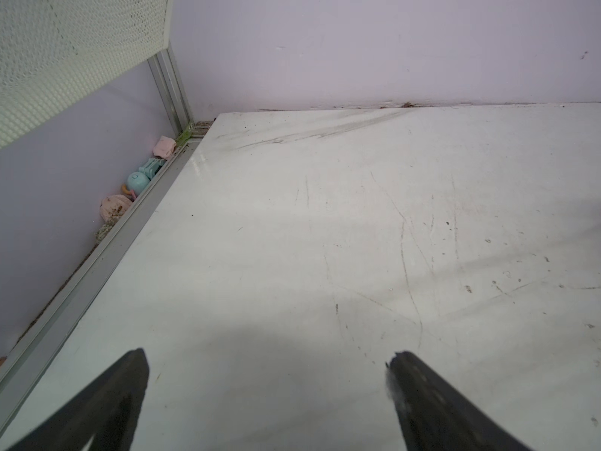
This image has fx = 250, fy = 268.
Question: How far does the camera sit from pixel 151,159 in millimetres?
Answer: 375

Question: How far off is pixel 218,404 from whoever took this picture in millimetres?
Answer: 152

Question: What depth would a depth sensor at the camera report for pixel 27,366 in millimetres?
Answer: 173

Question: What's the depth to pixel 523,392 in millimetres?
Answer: 157

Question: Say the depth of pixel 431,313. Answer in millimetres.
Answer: 188

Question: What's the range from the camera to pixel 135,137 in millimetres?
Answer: 351

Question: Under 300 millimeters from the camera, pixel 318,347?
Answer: yes

